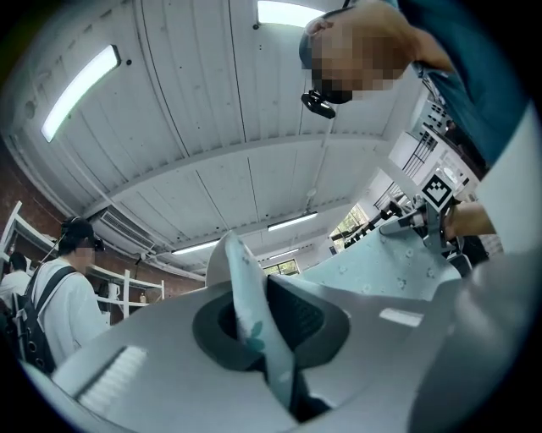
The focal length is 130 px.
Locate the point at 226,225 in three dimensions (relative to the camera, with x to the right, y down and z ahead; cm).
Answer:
(-95.7, 25.4, 282.6)

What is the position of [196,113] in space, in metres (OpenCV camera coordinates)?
(-0.752, -1.061, 1.028)

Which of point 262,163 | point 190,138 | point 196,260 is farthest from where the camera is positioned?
point 196,260

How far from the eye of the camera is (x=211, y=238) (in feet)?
9.57

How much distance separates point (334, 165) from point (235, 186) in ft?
6.27

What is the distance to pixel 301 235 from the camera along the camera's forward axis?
4.93 m

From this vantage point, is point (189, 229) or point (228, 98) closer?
point (228, 98)

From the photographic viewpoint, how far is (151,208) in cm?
175.0

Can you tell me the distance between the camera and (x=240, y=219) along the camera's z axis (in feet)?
9.20

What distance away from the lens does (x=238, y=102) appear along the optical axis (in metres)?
1.08

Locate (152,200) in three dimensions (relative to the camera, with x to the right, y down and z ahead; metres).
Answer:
(-1.885, -0.232, 1.638)

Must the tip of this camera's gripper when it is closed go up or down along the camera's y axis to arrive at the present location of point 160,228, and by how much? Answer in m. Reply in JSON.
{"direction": "down", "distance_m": 0.252}

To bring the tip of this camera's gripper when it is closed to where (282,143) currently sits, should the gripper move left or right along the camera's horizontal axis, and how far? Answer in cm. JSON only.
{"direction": "right", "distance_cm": 16.0}

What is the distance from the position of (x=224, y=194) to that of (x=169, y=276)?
3.61 m

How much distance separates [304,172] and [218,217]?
6.269 ft

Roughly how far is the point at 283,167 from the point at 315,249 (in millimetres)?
5332

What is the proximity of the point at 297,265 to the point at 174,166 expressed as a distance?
5.93 meters

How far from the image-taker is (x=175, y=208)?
1.96 metres

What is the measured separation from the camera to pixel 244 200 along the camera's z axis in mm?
2348

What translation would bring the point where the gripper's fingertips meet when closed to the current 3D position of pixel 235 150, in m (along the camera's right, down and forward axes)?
(-0.379, -0.777, 1.232)

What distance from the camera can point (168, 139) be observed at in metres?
1.10

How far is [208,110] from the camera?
3.431ft

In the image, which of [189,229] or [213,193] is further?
[189,229]

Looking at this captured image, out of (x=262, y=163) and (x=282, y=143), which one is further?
(x=262, y=163)

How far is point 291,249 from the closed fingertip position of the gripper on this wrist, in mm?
5356

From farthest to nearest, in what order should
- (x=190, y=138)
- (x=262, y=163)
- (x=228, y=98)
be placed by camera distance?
(x=262, y=163)
(x=190, y=138)
(x=228, y=98)

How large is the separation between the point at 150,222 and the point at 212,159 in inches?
78.49
